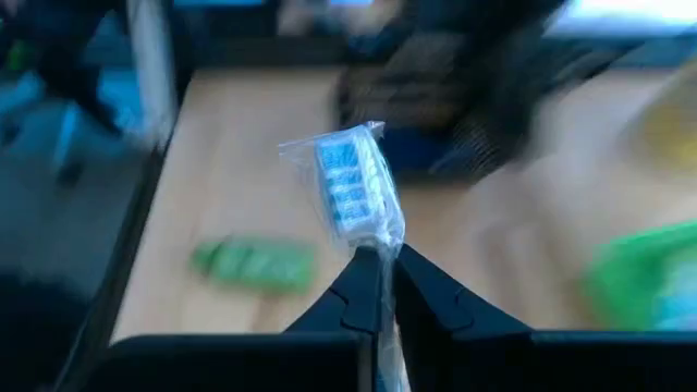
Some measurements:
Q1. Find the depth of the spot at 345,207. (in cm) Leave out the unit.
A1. 10.9

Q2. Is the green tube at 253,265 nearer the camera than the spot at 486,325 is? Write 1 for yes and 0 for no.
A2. 0

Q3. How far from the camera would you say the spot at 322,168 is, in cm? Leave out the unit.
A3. 11.7

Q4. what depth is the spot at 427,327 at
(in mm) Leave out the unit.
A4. 67

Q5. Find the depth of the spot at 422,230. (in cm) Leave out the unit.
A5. 31.2

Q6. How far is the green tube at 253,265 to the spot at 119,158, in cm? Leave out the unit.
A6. 19.4

